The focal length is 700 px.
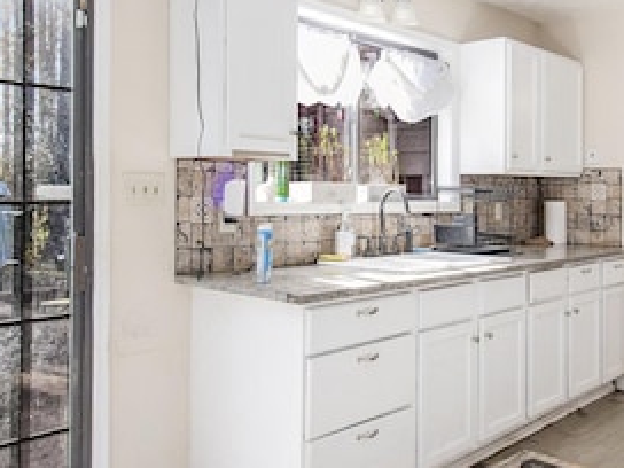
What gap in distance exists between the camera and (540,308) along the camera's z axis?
351 cm

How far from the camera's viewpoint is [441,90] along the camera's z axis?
393 centimetres

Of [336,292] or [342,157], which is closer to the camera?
[336,292]

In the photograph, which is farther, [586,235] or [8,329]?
[586,235]

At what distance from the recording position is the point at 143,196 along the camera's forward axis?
2.62 m

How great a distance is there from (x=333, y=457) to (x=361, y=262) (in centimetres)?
106

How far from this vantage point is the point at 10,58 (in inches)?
92.3

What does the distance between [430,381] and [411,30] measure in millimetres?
1972

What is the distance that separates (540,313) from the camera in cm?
351

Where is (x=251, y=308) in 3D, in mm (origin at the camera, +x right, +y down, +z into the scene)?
(-213, 264, 2545)

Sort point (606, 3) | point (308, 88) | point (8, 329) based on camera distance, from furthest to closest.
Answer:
1. point (606, 3)
2. point (308, 88)
3. point (8, 329)

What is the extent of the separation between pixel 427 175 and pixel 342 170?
2.34ft

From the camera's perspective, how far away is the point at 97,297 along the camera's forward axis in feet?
8.24

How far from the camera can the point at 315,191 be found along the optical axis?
3.43 metres

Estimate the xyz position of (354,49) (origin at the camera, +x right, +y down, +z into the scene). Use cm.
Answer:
(22, -94, 350)

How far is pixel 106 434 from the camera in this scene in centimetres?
256

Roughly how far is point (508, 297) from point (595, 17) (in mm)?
2347

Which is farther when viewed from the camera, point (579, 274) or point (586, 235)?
point (586, 235)

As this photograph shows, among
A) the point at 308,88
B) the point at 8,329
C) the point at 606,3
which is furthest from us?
the point at 606,3

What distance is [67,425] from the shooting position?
253cm

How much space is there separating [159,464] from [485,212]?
8.53ft

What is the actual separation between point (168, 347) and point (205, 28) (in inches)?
47.9

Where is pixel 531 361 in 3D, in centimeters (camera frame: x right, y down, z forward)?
(110, 63, 346)
